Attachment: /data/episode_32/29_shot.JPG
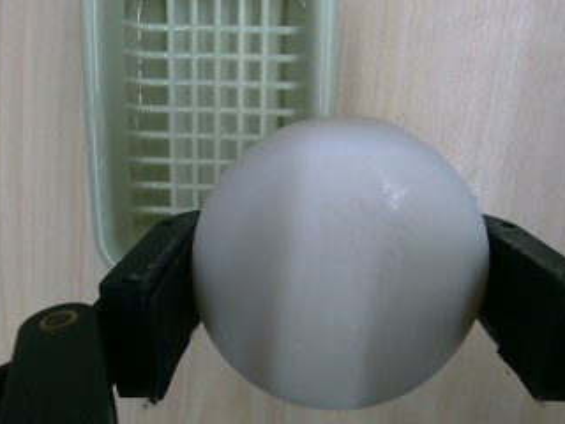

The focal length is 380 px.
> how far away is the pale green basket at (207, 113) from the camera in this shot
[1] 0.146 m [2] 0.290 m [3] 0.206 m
1
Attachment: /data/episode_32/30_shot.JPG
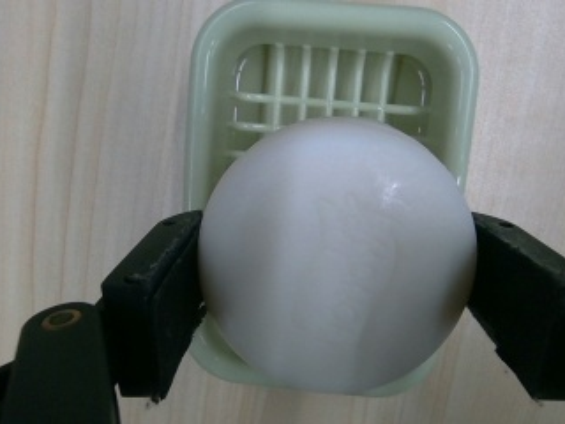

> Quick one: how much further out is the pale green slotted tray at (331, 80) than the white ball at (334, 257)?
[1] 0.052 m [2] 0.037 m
1
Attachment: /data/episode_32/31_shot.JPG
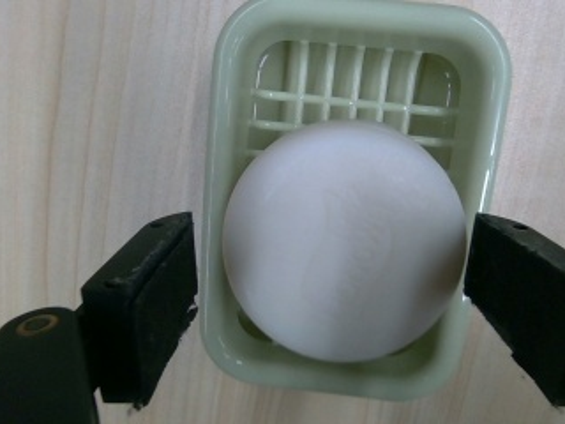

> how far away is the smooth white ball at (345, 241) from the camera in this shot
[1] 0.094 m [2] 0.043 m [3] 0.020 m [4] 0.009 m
1
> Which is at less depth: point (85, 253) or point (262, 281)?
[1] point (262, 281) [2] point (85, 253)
1
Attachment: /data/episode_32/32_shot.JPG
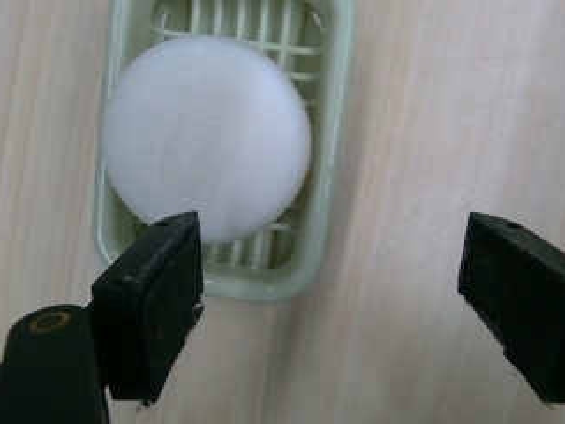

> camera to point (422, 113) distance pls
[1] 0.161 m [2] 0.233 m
1
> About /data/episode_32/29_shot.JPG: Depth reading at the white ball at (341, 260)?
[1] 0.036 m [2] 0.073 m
2
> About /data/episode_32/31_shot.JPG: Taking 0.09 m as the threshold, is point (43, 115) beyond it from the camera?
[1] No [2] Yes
2
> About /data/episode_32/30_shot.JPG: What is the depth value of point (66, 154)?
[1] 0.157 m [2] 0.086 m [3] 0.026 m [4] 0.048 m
1
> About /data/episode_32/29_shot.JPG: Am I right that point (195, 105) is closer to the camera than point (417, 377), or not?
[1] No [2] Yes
1
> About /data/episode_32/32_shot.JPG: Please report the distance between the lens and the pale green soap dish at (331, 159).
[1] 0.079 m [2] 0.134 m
2
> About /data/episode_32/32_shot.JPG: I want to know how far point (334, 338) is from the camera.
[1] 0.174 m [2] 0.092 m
1
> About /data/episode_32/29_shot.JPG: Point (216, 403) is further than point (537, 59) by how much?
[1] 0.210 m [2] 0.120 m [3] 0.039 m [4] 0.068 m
3
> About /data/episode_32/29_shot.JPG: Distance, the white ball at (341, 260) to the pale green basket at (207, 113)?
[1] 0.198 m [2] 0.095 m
2
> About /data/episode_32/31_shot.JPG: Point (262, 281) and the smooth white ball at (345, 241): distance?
0.024 m.
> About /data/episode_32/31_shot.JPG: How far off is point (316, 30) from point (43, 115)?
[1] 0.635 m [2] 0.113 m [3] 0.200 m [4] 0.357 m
2
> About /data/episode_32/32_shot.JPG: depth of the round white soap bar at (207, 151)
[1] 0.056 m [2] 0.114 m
2
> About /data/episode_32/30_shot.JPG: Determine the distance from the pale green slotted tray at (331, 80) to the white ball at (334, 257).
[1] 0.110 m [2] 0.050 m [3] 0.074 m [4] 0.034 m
3
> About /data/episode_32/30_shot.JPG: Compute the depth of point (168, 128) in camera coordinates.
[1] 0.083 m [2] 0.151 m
2
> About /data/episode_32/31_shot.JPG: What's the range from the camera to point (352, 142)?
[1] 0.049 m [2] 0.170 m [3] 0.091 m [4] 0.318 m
3
